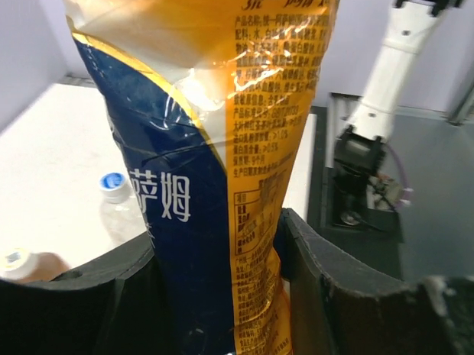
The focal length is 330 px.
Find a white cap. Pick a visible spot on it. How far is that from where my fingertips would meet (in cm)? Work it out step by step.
Where the fingertips would meet: pixel (235, 213), depth ≈ 14.9 cm
White cap: pixel (21, 259), depth ≈ 34.0 cm
Ahead = object depth − fingertip depth = 34.0 − 14.9 = 19.1 cm
Right of the fingertips ≈ -23.0 cm
Down from the fingertips ≈ 7.1 cm
Total distance = √(ahead² + right² + down²) = √(19.1² + (-23.0)² + 7.1²) = 30.7 cm
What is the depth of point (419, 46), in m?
0.436
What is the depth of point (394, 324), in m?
0.041
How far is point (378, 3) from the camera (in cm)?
66.1
